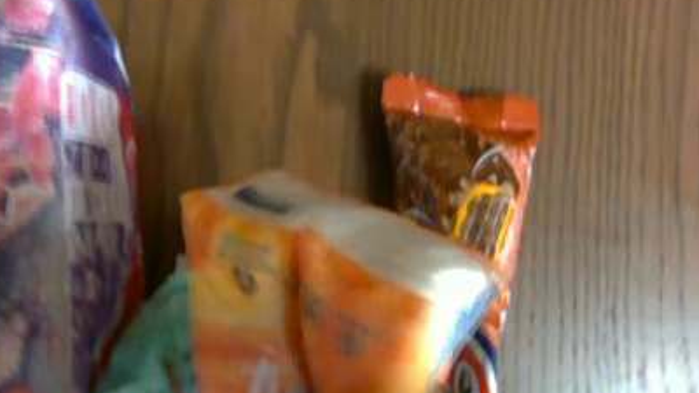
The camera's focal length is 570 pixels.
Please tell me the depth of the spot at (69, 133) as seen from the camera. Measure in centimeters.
13.8 cm.
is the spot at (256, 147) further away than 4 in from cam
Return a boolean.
True
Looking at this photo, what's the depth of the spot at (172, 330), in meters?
0.144 m.
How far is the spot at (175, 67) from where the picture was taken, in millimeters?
186 mm.
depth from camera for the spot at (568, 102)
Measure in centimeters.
19.2 cm.
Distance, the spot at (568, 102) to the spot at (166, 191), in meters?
0.136 m.
